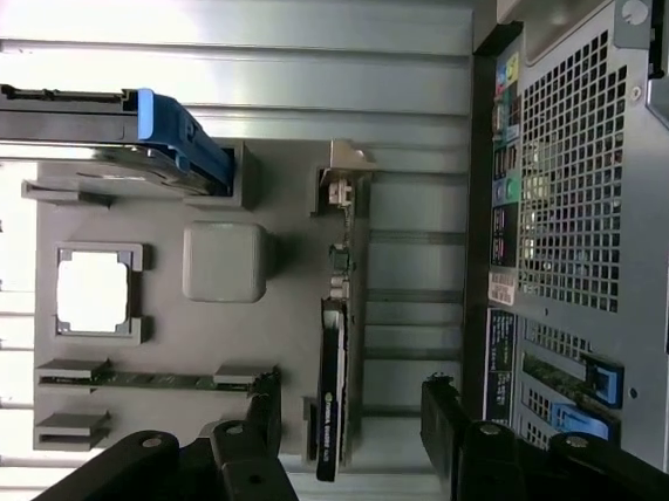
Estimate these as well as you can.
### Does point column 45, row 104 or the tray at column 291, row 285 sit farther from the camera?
tray at column 291, row 285

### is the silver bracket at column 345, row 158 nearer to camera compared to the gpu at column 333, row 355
yes

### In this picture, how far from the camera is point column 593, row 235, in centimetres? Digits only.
18.8

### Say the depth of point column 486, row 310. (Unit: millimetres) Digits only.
297

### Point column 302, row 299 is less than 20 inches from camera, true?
yes

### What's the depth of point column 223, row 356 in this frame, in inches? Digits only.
11.9

